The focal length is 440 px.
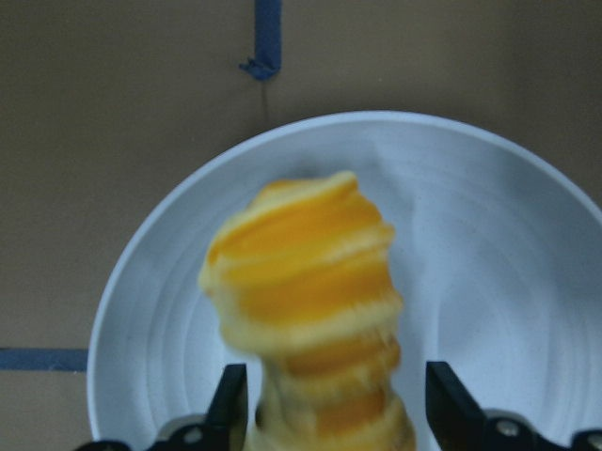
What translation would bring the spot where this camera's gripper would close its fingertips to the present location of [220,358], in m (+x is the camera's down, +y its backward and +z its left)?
(-0.004, -0.017, 0.045)

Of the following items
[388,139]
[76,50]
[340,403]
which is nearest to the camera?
[340,403]

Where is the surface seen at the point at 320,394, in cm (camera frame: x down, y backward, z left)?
(4.8, -12.4, -0.5)

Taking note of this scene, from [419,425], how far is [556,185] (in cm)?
10.7

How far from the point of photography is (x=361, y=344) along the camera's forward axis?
0.126 metres

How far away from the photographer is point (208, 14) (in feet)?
0.540

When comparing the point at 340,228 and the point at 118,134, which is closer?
the point at 340,228

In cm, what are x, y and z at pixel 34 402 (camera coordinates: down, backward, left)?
(7.6, -18.7, 11.6)

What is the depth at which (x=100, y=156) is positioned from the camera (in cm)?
17.3

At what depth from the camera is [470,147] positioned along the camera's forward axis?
143 mm

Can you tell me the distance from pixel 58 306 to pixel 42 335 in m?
0.015

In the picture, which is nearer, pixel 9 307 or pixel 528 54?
pixel 528 54

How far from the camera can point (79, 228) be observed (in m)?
0.177

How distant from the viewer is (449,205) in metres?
0.162

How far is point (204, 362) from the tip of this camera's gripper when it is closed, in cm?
5.4

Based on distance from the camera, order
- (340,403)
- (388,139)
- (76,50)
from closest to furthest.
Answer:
(340,403) < (388,139) < (76,50)

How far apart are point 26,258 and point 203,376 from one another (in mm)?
88

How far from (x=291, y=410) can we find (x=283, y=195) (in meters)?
0.063

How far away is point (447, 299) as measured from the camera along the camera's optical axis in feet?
0.559

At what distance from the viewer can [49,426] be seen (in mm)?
188

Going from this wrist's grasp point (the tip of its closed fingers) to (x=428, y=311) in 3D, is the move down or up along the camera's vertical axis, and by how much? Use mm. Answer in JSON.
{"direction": "up", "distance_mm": 24}

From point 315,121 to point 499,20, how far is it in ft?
0.268

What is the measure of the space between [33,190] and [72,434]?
10.6 cm

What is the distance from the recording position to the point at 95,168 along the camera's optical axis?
17.4 cm

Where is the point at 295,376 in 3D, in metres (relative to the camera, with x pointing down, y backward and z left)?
(0.043, -0.124, 0.002)

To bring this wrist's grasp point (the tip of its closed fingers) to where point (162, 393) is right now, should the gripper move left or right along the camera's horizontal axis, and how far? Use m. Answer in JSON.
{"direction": "left", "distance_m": 0.068}
